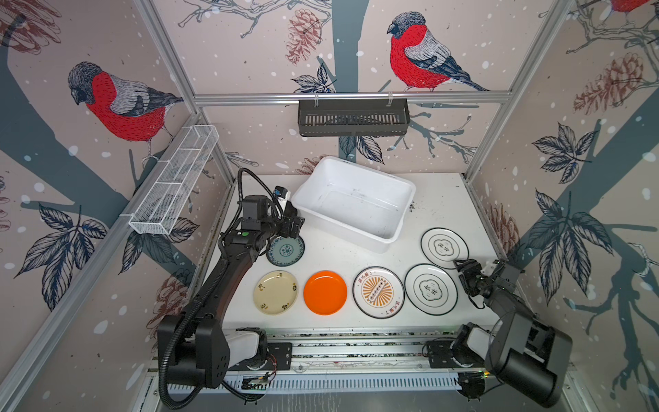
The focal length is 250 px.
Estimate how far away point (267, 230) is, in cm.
68.5
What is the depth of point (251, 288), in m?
0.889
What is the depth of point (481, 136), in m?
1.096
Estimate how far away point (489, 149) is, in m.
1.113
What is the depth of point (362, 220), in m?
1.091
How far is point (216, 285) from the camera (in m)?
0.470
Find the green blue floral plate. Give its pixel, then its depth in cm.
(281, 251), 97.5 cm
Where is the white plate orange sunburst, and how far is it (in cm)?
(378, 291), 86.9 cm
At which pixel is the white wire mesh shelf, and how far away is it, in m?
(182, 161), 0.854 m
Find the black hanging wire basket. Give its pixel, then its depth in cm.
(342, 117), 107.1 cm
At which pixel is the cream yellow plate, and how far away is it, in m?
(276, 290), 0.876 m
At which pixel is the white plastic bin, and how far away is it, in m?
(363, 205), 1.128 m
